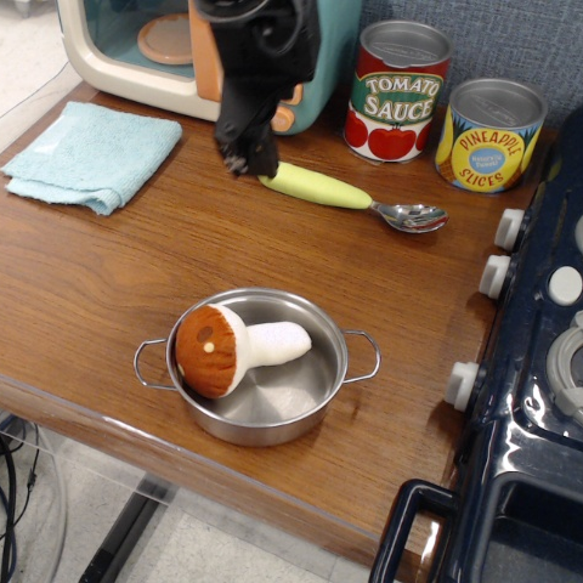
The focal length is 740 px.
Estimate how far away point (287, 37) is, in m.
0.34
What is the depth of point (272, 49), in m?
0.35
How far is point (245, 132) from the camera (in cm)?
37.0
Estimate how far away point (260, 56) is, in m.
0.35
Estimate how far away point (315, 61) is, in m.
0.36
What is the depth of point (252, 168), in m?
0.41
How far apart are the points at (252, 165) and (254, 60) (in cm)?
6.8
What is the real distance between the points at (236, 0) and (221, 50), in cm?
3.2
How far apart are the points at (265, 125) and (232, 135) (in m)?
0.03
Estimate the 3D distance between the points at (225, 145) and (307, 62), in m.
0.06
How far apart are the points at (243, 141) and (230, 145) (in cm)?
1.0
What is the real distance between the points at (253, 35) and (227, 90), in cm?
3.4
